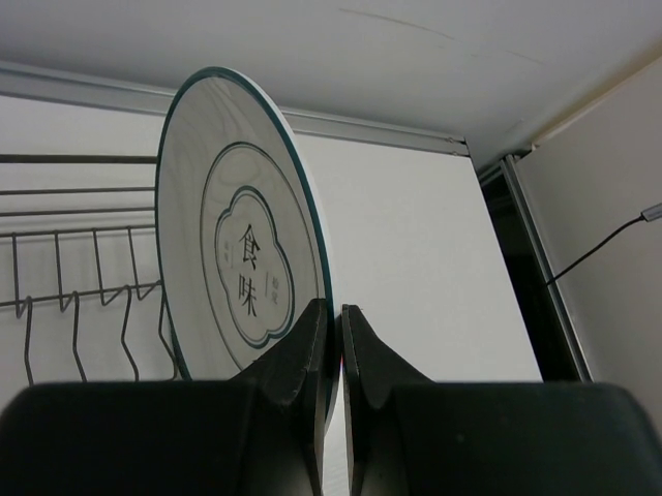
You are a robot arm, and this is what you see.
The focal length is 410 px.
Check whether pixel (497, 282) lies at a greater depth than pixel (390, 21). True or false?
True
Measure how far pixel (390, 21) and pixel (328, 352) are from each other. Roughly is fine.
Roughly 50 cm
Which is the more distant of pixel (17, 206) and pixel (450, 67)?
Pixel (450, 67)
